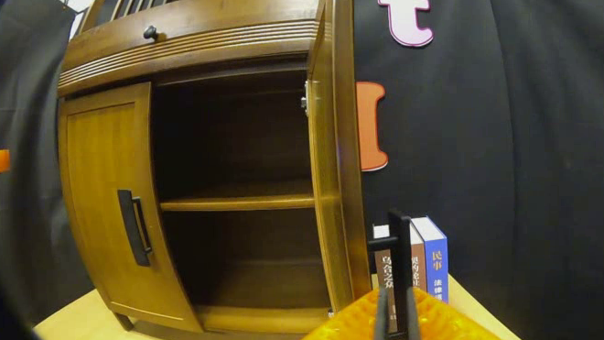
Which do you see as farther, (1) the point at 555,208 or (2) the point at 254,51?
(1) the point at 555,208

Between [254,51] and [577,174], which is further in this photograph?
[577,174]

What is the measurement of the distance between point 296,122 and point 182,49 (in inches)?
17.28

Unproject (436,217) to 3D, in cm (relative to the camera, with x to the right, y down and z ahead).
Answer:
(43.6, 18.7, 89.1)

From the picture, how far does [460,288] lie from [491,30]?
1044 mm

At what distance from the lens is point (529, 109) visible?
0.750 meters

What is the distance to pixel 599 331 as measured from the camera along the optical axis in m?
0.383

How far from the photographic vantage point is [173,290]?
19.15 inches

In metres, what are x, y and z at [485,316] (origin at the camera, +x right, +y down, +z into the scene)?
(0.366, 0.380, 0.476)

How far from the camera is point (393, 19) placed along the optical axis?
0.872 metres

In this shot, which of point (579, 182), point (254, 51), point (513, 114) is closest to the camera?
point (254, 51)

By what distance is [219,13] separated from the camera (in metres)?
0.410

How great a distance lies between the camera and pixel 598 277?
0.452 m

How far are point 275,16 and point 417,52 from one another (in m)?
0.677

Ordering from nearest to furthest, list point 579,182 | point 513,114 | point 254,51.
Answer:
1. point 254,51
2. point 579,182
3. point 513,114

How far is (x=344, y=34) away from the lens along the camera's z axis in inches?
5.21

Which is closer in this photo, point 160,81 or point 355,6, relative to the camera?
point 160,81

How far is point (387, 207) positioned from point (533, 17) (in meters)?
0.962

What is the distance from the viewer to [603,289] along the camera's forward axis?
42.2 centimetres

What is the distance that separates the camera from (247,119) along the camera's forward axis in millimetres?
821

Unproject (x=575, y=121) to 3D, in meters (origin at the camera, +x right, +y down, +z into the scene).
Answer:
(0.777, -0.153, 0.566)

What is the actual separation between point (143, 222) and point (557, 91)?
114.5cm

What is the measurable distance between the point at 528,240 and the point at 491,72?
708 millimetres
